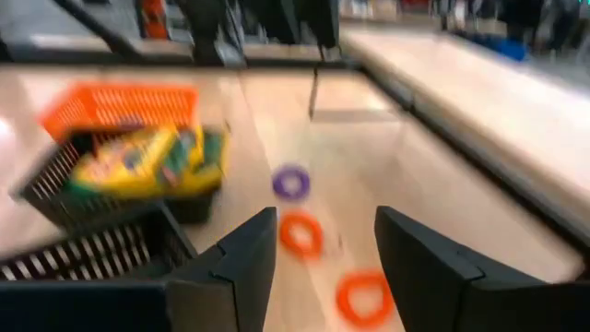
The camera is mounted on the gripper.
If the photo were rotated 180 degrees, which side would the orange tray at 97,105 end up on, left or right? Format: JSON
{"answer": "right"}
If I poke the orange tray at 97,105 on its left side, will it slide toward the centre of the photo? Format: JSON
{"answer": "yes"}
